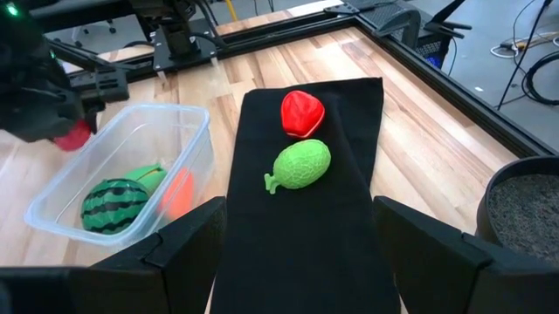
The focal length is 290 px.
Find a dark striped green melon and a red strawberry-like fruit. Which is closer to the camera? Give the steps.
Dark striped green melon: at (115, 201), depth ≈ 25.3 cm
Red strawberry-like fruit: at (303, 112), depth ≈ 36.4 cm
Compare the depths: 25.3 < 36.4
Closer to the camera: dark striped green melon
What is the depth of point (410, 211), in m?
0.091
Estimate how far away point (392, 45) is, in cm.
50.2
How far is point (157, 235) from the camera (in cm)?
7.2
